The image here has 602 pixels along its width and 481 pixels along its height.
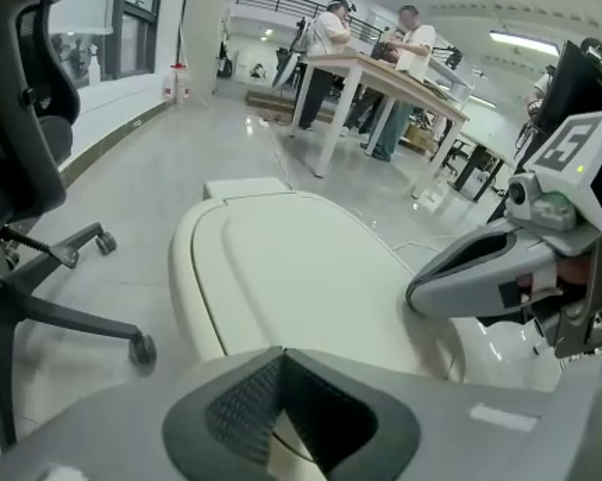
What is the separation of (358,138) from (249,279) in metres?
3.346

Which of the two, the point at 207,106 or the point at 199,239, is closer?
the point at 199,239

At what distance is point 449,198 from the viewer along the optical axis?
2201 millimetres

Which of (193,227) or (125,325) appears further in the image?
(125,325)

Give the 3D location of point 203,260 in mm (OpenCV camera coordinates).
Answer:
(-73, 14, 147)

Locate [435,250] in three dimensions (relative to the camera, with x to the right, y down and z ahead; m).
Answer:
(0.788, 0.053, 1.146)

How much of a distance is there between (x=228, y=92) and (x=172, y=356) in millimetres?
4125

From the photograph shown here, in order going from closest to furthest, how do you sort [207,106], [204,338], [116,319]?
[204,338], [116,319], [207,106]

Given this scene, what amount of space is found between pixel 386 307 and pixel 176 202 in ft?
2.875

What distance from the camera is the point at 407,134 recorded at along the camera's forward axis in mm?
4009

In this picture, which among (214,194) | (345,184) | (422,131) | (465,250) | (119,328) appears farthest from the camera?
(422,131)

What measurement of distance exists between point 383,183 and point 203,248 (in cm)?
180.3

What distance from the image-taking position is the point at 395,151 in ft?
10.699

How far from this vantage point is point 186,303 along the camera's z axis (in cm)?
12.2

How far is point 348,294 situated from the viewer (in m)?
0.163

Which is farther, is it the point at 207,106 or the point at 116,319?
the point at 207,106

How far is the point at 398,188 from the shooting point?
173.5cm

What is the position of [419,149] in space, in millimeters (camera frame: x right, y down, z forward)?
(2690, -2040, 4301)

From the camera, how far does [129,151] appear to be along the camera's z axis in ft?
3.279

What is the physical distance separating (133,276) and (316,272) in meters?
0.592

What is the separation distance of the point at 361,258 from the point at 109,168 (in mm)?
1297

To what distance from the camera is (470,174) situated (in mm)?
2692

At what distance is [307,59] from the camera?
154.4cm
